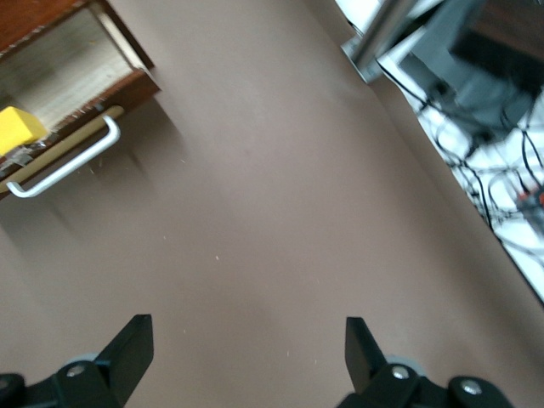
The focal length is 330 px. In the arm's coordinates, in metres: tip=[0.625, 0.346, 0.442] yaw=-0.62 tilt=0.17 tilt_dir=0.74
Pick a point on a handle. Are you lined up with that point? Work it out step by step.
Handle: at (108, 140)
Where the gripper would land: (257, 249)
Gap right in the image ≈ -0.204 m
Gap up in the image ≈ 0.167 m
Image right, in the arm's axes = (cos(yaw), sin(yaw)) = (cos(-0.62), sin(-0.62)) = (0.814, -0.581)
Image up, in the arm's axes = (-sin(yaw), cos(yaw)) = (0.581, 0.814)
Move = gap right × image right + gap up × image up = -0.204 × (0.814, -0.581) + 0.167 × (0.581, 0.814) = (-0.069, 0.254) m
New position = tip + move = (0.625, 0.346) + (-0.069, 0.254) = (0.556, 0.600) m
Length of the move = √((-0.069)² + 0.254²) = 0.263 m
Lined up (within 0.02 m)? 0.263 ≥ 0.02, so no
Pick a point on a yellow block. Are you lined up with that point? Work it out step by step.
Yellow block: at (21, 127)
Where the gripper would land: (257, 249)
Gap right in the image ≈ -0.304 m
Gap up in the image ≈ 0.178 m
Image right, in the arm's axes = (cos(yaw), sin(yaw)) = (cos(-0.62), sin(-0.62)) = (0.814, -0.581)
Image up, in the arm's axes = (-sin(yaw), cos(yaw)) = (0.581, 0.814)
Move = gap right × image right + gap up × image up = -0.304 × (0.814, -0.581) + 0.178 × (0.581, 0.814) = (-0.144, 0.322) m
New position = tip + move = (0.625, 0.346) + (-0.144, 0.322) = (0.481, 0.668) m
Length of the move = √((-0.144)² + 0.322²) = 0.353 m
Lined up (within 0.02 m)? 0.353 ≥ 0.02, so no
